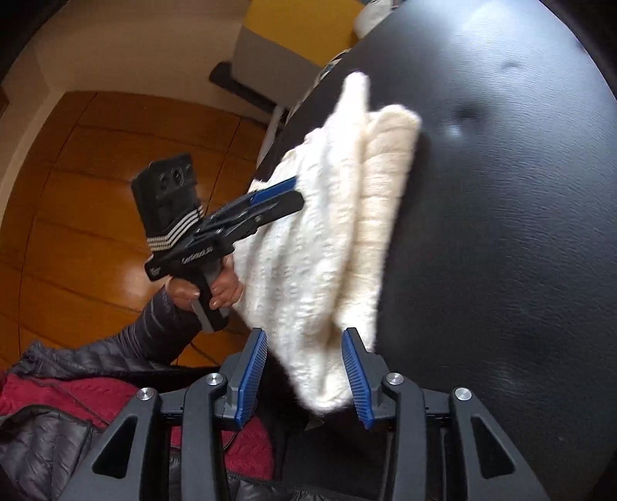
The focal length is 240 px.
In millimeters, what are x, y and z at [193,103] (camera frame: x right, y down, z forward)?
(-839, -1249, 1331)

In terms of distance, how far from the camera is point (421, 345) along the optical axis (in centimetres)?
10.4

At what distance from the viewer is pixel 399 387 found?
0.069 meters

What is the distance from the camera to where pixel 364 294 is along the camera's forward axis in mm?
142

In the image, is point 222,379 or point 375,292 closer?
point 222,379

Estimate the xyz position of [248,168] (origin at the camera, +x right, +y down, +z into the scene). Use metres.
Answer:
(-0.380, -0.692, 1.512)

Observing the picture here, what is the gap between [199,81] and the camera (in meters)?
1.123

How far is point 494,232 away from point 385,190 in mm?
77

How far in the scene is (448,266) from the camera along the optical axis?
0.329ft

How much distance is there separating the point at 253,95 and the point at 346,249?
1400mm

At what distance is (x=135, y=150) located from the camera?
1166 millimetres

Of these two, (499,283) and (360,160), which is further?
(360,160)

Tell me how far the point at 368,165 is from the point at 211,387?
0.155m

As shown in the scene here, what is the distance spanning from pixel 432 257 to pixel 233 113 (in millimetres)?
1899

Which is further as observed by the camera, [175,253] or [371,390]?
[175,253]

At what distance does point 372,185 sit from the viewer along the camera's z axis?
144 millimetres

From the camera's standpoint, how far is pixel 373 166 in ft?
0.472
